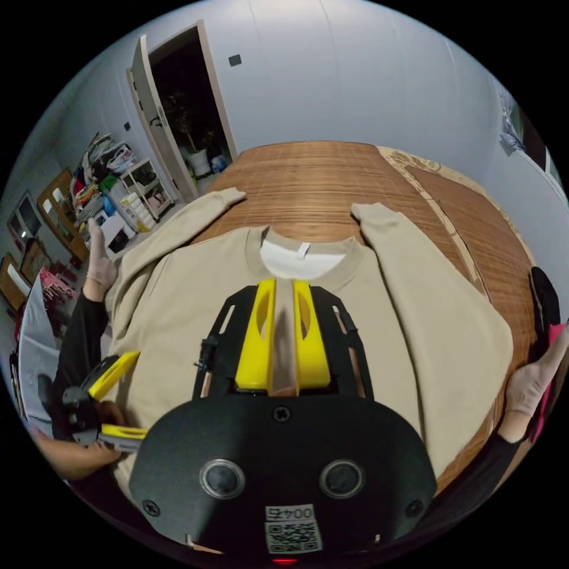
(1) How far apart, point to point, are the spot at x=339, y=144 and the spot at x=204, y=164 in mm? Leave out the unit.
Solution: 2594
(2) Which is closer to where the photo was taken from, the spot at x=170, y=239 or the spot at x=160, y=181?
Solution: spot at x=170, y=239
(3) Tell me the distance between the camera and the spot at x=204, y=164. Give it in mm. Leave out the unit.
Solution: 2178
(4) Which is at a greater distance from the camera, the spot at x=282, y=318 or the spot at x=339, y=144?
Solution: spot at x=339, y=144
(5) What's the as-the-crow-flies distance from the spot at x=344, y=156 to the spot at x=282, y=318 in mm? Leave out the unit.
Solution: 800
